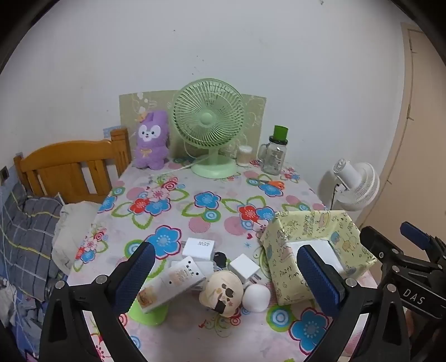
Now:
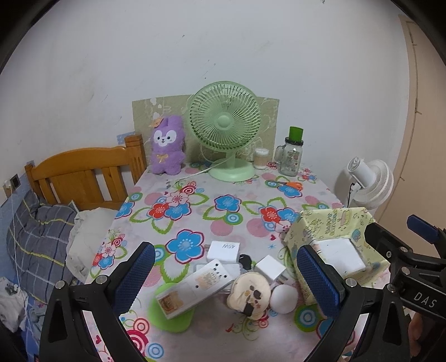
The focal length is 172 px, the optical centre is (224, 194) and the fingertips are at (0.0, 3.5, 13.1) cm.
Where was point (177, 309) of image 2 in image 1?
[151, 304]
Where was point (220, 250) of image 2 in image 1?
[195, 247]
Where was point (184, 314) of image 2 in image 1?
[158, 308]
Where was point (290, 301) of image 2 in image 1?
[262, 300]
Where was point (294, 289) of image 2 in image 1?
[267, 288]
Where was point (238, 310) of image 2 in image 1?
[210, 307]
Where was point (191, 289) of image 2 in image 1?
[165, 285]
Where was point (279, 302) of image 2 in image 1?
[251, 301]
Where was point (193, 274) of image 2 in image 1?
[168, 270]
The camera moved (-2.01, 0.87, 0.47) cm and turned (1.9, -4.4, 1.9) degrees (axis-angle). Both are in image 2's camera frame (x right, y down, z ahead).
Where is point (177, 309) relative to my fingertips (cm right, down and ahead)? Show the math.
Same point in image 1: (151, 304)
Lens distortion: too large to triangulate
Depth by eye ≈ 20.1 cm
Right of the camera ≈ -6.9 cm
Down from the camera ≈ 16.7 cm
Offset = (right, down, depth) − fingertips = (-6.9, 16.7, 20.1) − (0.0, 3.5, 13.1) = (-6.9, 13.2, 7.0) cm
Between the fingers? no
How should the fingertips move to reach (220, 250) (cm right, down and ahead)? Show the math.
Same point in image 1: (195, 247)
Lens distortion: too large to triangulate
Depth by eye ≈ 30.7 cm
Right of the camera ≈ -0.8 cm
Down from the camera ≈ 10.4 cm
Offset = (right, down, depth) − fingertips = (-0.8, 10.4, 30.7) − (0.0, 3.5, 13.1) = (-0.8, 6.9, 17.6) cm
Between the fingers? no
